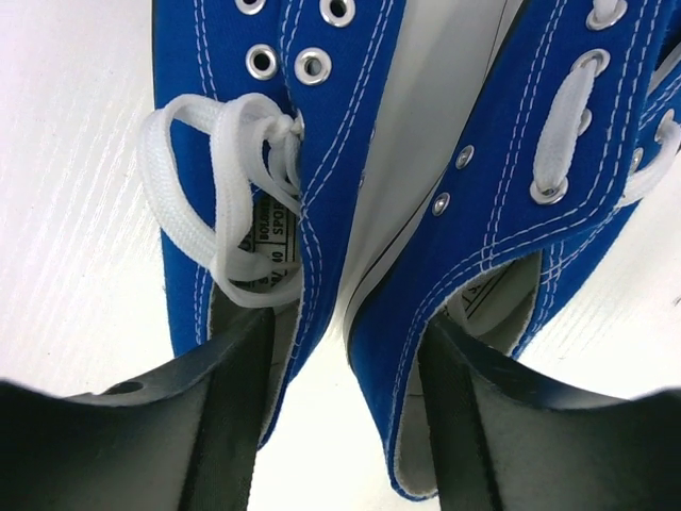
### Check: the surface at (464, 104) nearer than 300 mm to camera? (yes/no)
Yes.

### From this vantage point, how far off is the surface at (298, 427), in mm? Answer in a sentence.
The surface at (298, 427) lies at roughly 209 mm from the camera.

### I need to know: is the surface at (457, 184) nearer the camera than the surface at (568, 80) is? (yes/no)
No.

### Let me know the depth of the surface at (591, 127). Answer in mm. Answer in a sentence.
The surface at (591, 127) appears at a camera distance of 106 mm.

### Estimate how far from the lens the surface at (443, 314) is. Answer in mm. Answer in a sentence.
The distance from the camera to the surface at (443, 314) is 129 mm.

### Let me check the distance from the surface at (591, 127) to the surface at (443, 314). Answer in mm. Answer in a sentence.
Measured in 3D, the distance from the surface at (591, 127) to the surface at (443, 314) is 65 mm.

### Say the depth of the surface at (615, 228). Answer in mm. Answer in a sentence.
The surface at (615, 228) has a depth from the camera of 138 mm.

